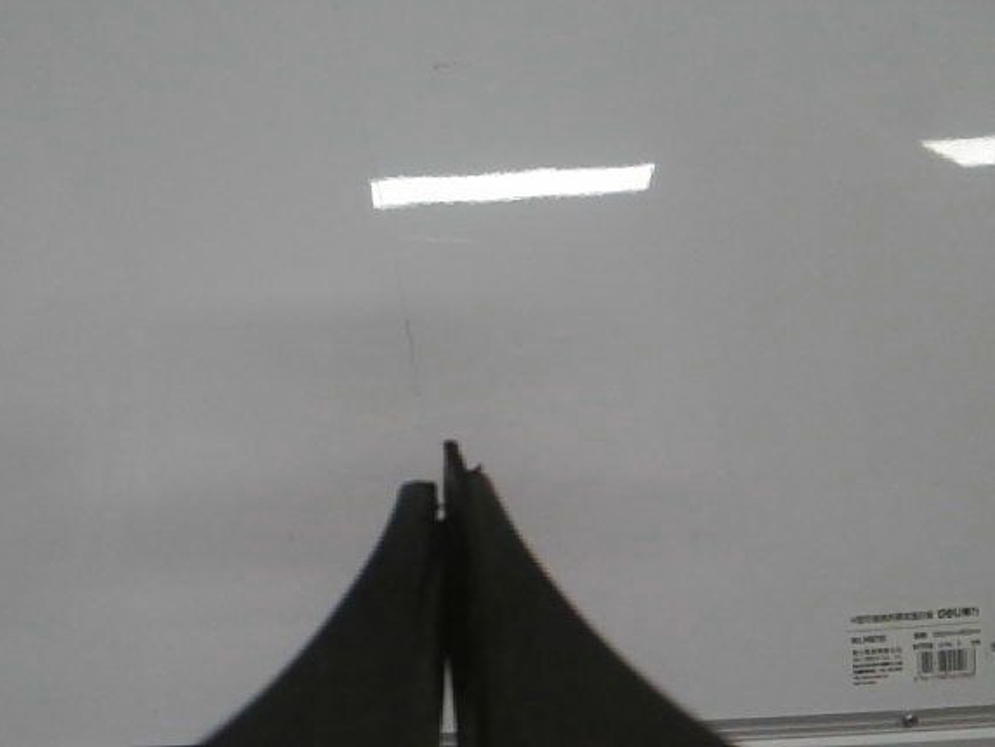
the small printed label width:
1 inch.
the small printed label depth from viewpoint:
13 inches.
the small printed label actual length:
2 inches.
